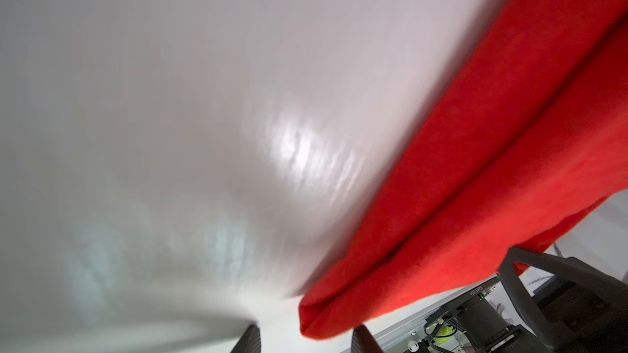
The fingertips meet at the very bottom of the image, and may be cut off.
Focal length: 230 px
**Gripper vs the cloth seen at column 545, row 155 in the camera picture: move up or move down to point straight at it?**
up

**sideways offset the cloth seen at column 545, row 155 vs gripper**
right: 5.9cm

